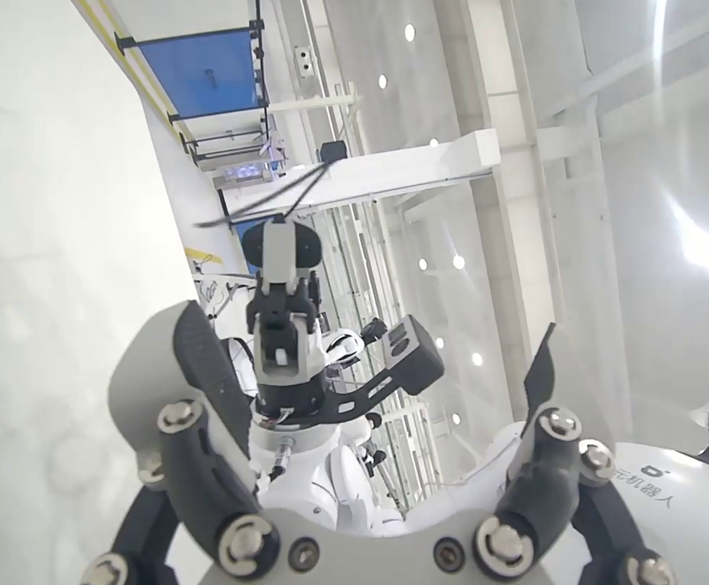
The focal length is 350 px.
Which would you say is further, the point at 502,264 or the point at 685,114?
the point at 502,264

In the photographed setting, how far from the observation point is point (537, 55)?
13.124 feet

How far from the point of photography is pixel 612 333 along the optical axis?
383.5 cm

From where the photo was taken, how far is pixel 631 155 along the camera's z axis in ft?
10.833

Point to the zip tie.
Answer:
(302, 183)

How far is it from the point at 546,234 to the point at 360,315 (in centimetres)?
331.6

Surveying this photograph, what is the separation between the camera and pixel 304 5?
502.0 centimetres

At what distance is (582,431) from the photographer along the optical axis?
0.076 meters

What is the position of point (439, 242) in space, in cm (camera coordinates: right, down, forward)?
(143.4, -84.0, 578.9)

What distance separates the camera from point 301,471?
0.273 m

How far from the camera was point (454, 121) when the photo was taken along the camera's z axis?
475.4 centimetres

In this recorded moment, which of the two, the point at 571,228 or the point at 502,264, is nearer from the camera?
the point at 571,228

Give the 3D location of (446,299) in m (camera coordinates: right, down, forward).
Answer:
(1.573, 0.121, 5.801)

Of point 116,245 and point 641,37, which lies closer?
point 116,245

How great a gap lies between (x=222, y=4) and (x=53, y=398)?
3394mm

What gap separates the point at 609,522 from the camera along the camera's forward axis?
6.3cm

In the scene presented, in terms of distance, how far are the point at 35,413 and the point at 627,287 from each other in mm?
4714

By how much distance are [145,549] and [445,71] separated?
557.5cm
